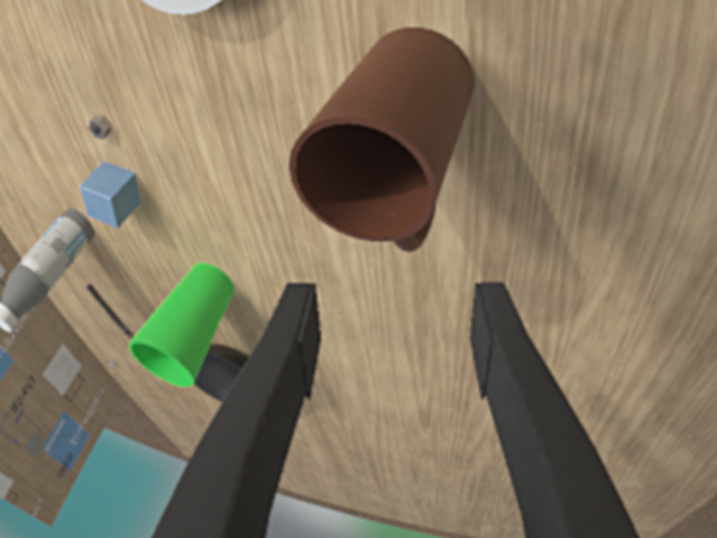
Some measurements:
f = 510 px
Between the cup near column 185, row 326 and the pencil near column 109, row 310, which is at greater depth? the pencil
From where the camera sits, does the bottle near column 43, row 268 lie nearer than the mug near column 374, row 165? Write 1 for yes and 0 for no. 0
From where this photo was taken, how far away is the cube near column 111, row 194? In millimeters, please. 416mm
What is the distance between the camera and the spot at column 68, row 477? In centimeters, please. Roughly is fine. 112cm
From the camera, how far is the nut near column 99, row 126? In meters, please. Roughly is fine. 0.39m
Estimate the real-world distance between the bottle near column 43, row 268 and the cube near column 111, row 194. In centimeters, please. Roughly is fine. 14cm
